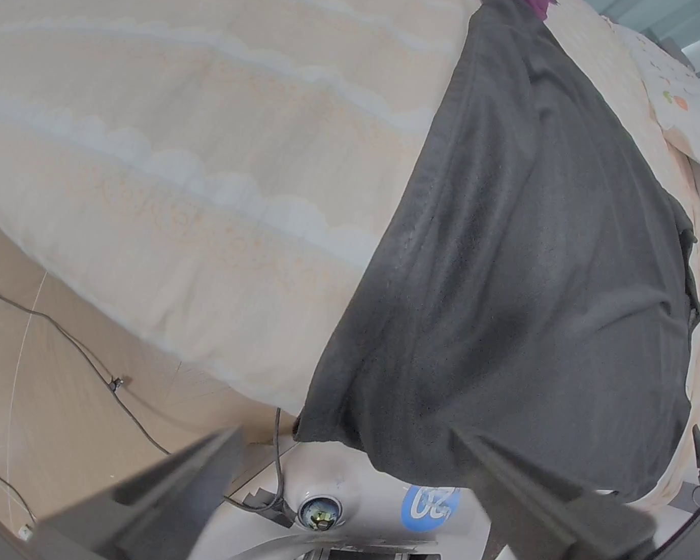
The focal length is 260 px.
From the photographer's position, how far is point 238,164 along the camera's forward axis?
0.100 m

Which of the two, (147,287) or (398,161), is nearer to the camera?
(147,287)

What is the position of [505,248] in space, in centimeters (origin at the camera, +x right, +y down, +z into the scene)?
(8.4, -1.8, 13.1)

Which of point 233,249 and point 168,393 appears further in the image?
point 168,393

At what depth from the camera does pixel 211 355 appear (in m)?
0.099

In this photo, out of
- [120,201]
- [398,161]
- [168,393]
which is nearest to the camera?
[120,201]

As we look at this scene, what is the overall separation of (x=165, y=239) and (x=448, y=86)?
17.4 cm

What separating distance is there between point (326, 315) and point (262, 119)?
0.091 m

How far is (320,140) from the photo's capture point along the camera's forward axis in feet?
0.363

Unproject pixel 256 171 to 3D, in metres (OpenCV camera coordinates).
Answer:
(-0.038, -0.045, 0.102)

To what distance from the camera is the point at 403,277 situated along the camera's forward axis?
0.357 feet

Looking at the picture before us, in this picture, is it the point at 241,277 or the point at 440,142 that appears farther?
the point at 440,142

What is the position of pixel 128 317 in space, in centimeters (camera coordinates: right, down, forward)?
(-9.8, 1.5, 9.4)

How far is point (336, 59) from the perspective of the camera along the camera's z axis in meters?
0.121

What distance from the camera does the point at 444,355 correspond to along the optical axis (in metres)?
0.116

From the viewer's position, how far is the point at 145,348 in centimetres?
42.1

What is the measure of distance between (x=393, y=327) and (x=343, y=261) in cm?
3.5

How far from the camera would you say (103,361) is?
1.282 feet

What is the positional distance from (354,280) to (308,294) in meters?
0.019

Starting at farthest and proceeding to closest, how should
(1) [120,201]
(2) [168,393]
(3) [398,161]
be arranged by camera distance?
(2) [168,393] > (3) [398,161] > (1) [120,201]

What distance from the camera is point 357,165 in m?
0.113

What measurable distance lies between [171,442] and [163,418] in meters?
0.053

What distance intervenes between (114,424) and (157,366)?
0.168m
